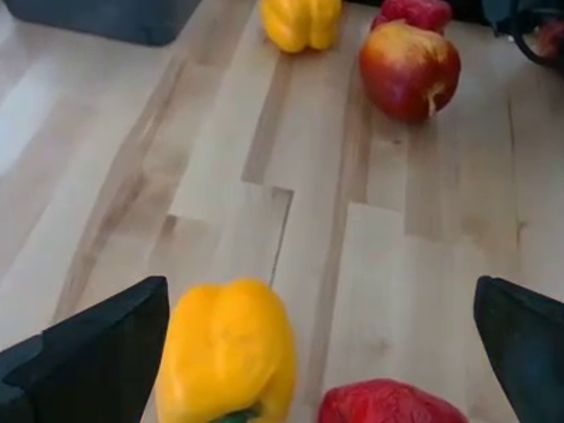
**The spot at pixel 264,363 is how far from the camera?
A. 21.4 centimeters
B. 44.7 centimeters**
A

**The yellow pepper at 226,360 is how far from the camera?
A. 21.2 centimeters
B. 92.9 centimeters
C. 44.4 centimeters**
A

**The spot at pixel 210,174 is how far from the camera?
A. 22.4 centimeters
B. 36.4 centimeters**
B

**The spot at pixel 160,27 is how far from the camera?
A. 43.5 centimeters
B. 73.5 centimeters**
A

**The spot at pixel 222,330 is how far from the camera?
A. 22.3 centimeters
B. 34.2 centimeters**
A

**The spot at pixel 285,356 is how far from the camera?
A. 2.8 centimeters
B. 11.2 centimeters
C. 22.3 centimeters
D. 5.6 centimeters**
C

